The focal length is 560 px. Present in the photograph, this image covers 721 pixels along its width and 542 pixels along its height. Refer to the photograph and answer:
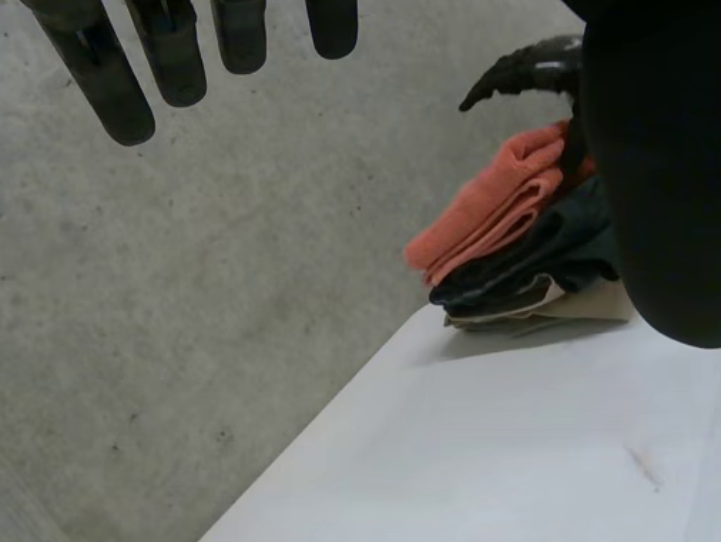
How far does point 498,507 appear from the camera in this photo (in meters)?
0.420

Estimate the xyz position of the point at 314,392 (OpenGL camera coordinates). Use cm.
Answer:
(-6.9, -18.1, -83.1)

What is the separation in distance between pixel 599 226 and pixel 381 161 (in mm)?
569

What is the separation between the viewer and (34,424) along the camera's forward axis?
0.594 meters

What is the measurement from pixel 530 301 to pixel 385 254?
44.6 cm

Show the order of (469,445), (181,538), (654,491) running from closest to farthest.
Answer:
1. (654,491)
2. (469,445)
3. (181,538)

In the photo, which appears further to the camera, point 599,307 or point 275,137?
point 275,137

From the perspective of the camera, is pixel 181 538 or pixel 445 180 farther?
pixel 445 180

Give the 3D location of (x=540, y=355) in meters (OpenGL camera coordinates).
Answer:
(0.189, -0.089, -0.590)

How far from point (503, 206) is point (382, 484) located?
0.294 meters

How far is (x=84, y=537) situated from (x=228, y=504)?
171mm

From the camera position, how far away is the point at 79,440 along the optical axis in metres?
0.618

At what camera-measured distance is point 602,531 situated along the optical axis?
0.350 m

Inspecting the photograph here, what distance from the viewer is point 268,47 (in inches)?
37.24

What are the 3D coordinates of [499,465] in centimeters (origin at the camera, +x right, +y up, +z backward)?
(11.5, -16.1, -46.4)

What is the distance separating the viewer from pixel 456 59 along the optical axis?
1.301 meters

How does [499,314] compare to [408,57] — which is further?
[408,57]

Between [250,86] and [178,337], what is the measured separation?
0.427 metres

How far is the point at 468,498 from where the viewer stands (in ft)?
1.472

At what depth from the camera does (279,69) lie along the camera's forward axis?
0.951 m

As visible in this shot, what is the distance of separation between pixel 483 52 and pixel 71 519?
129.1 cm

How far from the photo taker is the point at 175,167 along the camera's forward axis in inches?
30.65

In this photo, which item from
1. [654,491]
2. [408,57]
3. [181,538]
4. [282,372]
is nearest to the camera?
[654,491]
